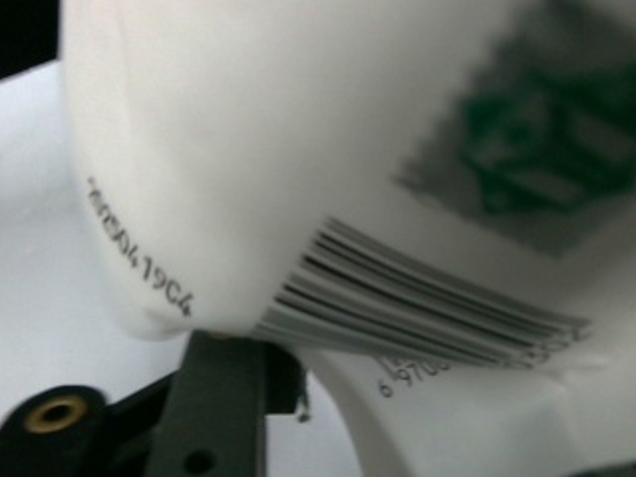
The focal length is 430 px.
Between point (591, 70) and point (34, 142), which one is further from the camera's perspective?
point (34, 142)

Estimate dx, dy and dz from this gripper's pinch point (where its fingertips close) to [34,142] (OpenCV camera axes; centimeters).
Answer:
(-16.1, -5.8, 11.8)

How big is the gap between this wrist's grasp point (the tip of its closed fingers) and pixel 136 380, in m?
0.071

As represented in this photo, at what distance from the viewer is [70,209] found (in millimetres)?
190

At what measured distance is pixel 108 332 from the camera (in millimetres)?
146

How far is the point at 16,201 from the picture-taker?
200mm

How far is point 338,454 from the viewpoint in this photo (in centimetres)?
11.1

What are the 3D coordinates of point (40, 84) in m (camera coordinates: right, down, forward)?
(-0.174, -0.097, 0.272)

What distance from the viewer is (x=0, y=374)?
0.143m

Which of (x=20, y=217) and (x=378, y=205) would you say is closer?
(x=378, y=205)

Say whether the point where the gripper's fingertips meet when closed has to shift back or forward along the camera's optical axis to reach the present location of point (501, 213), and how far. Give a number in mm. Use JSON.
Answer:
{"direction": "back", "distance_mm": 65}

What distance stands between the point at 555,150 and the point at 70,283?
17.0 cm

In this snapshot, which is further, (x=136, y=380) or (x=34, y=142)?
(x=34, y=142)

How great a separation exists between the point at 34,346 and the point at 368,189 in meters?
0.148

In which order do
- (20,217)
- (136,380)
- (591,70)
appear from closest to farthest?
(591,70)
(136,380)
(20,217)

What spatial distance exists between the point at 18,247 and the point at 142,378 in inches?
4.01

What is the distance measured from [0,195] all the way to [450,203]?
0.750ft

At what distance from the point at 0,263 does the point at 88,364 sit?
0.072m

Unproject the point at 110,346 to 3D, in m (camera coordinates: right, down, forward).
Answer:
(-0.068, 0.036, 0.143)

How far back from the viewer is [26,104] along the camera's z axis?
0.259 meters

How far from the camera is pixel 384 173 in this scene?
1.91 inches

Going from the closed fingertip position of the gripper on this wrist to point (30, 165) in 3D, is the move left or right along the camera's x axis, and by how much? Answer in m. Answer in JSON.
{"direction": "left", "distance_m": 0.154}

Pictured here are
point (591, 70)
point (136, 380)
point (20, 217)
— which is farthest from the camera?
point (20, 217)

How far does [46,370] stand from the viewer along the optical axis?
0.463 ft

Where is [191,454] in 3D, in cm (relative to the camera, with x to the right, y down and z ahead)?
(-1.5, 2.5, 5.0)

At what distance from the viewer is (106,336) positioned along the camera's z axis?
0.145 m
